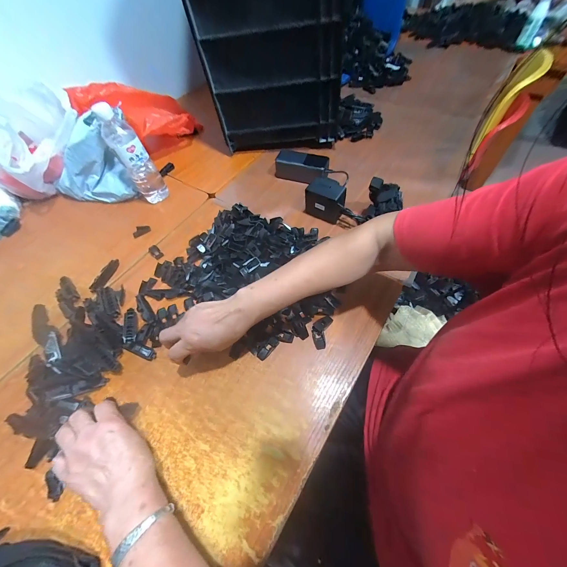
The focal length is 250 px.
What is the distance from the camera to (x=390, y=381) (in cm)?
46.9

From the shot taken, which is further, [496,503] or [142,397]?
[142,397]

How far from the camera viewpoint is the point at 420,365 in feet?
1.093

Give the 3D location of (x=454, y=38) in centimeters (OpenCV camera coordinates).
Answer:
(84.7, -121.6, 124.6)

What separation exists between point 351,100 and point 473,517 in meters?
0.987

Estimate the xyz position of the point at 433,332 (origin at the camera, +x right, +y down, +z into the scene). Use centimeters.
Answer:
(37.9, 12.5, 63.6)

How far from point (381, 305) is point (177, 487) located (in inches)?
16.40

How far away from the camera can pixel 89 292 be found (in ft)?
1.669

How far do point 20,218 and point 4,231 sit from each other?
55 millimetres

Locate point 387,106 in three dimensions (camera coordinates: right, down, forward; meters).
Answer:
(0.351, -0.598, 0.848)

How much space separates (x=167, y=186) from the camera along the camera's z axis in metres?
0.675

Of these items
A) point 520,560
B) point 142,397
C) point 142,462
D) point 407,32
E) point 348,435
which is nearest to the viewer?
point 520,560

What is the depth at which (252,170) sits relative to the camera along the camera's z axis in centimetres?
69.1

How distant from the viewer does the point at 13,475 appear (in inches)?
14.28

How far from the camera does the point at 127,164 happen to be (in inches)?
21.81

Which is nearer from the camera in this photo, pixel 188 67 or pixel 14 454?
pixel 14 454

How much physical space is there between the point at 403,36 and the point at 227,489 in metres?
1.727

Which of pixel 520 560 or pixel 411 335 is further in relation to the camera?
pixel 411 335

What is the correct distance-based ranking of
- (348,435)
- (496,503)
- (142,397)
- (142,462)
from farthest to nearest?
(348,435) → (142,397) → (142,462) → (496,503)

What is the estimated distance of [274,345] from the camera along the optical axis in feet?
1.409

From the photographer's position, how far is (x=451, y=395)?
0.834 feet

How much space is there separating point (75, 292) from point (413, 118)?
1.081 meters

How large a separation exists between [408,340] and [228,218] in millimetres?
548
